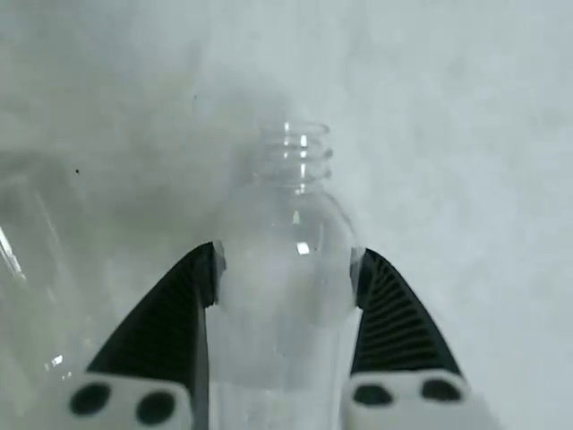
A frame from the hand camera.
Q1. How far away does the spot at pixel (171, 109) sit from the point where this was shot?
A1. Approximately 11.2 centimeters

Q2. Along the viewing direction, how far away is the spot at pixel (333, 197)?
A2. Approximately 12.0 centimeters

Q3. Distance of the spot at pixel (543, 31) from the lens?
A3. Approximately 9.9 centimeters

Q4. Need depth of the spot at pixel (519, 380) from the camera.
A4. Approximately 14.8 centimeters

Q5. Estimate the true distance between the spot at pixel (398, 112) and the spot at pixel (333, 197).
A5. Approximately 3.0 centimeters

Q6. Find the distance between the spot at pixel (121, 208) and the camera.
A6. Approximately 12.6 centimeters

